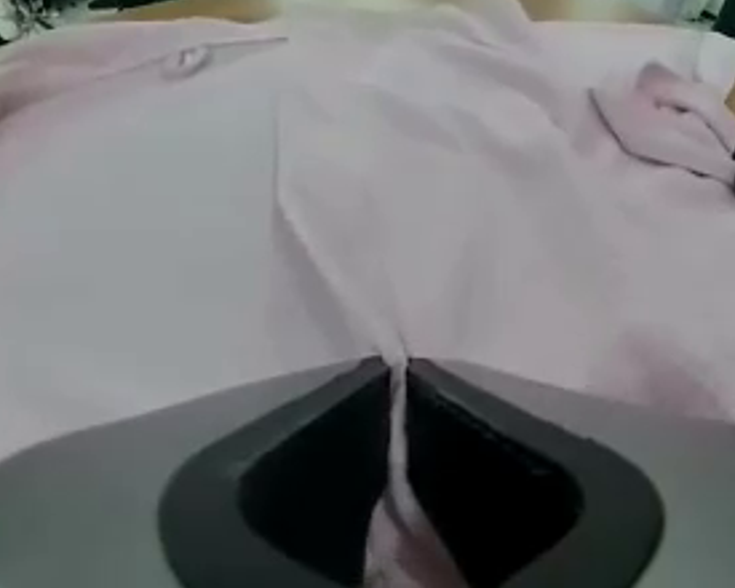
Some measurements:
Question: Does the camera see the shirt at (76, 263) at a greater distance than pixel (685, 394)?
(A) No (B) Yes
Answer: (B)

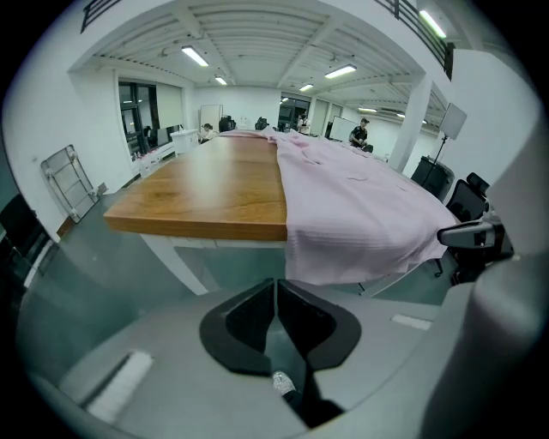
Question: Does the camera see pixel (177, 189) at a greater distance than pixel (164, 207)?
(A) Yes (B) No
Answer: (A)

